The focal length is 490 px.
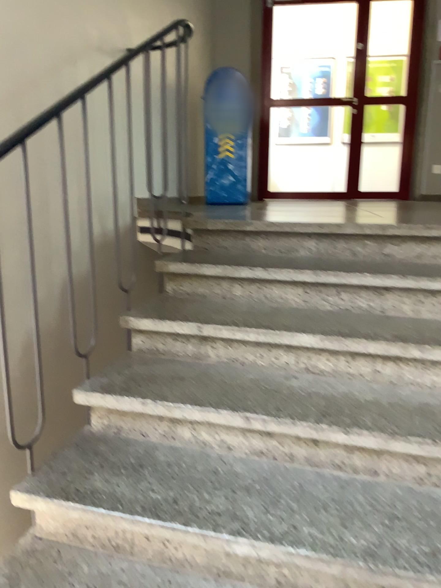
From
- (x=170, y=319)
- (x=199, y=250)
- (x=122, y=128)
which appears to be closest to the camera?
(x=170, y=319)

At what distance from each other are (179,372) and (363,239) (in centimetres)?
102

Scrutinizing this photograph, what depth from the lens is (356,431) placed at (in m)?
1.36

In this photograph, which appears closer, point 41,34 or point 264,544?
point 264,544

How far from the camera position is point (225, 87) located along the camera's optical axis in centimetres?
400

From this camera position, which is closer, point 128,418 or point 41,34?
point 128,418

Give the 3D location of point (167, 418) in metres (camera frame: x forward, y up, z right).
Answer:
(1.52, -0.41, -0.16)

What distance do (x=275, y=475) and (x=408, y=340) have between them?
629 mm

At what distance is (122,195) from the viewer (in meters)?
2.74

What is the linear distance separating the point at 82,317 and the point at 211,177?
235 centimetres

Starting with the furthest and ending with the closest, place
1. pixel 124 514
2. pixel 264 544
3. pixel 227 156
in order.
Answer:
1. pixel 227 156
2. pixel 124 514
3. pixel 264 544

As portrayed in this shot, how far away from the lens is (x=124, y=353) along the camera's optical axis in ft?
6.33

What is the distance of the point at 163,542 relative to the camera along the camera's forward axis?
1263 millimetres

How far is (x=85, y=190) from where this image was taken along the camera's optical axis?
215cm

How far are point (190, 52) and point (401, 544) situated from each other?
4358 millimetres

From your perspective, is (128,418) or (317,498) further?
(128,418)

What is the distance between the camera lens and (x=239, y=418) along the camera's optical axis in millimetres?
1426

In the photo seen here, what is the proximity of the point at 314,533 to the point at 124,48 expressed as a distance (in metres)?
2.58

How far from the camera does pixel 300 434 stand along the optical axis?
1.40 m

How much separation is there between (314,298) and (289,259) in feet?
0.85

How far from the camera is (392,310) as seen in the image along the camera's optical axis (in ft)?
5.85

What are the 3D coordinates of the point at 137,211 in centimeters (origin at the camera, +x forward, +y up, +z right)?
(246, 38, -41)

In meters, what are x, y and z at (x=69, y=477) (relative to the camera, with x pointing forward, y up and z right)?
(1.37, -0.53, -0.42)
